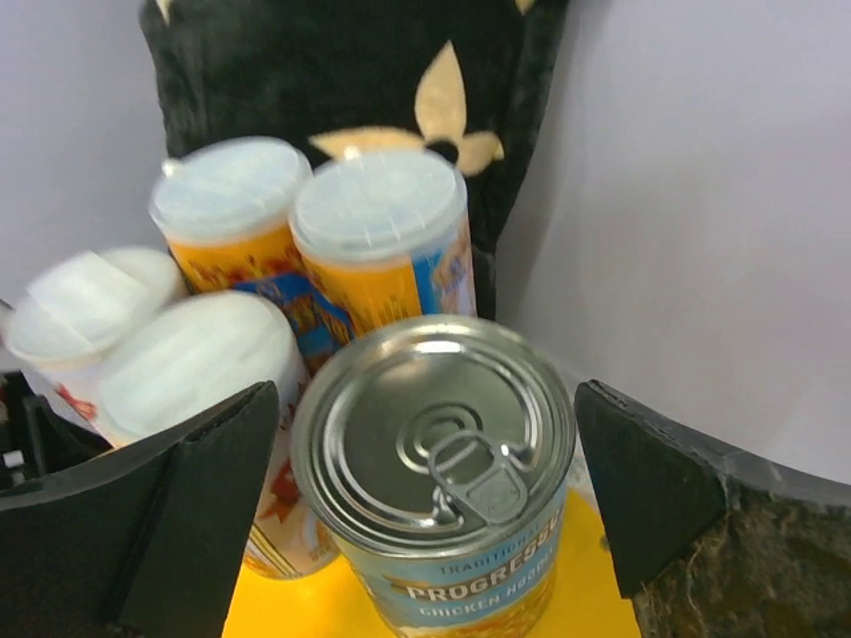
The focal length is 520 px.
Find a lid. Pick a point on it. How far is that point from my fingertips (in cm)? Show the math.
Where the fingertips would meet: pixel (427, 390), depth ≈ 14.9 cm
Lid: pixel (435, 428), depth ≈ 15.9 cm
Ahead = object depth - fingertip depth = 15.9 - 14.9 = 1.0 cm
Right of the fingertips ≈ 0.2 cm
Down from the fingertips ≈ 1.3 cm
Straight-line distance = √(ahead² + right² + down²) = √(1.0² + 0.2² + 1.3²) = 1.7 cm
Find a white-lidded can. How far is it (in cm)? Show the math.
Pixel: (93, 299)
Opposite edges: (46, 380), (135, 247)
Size in pixels = √((135 - 46)² + (380 - 247)²) = 160 px
Real size ≈ 6.5 cm
Depth = focal length · real size / size in pixels = 520 · 6.5 / 160 = 21.1 cm
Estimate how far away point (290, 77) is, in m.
0.389
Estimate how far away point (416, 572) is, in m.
0.137
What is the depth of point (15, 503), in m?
0.063
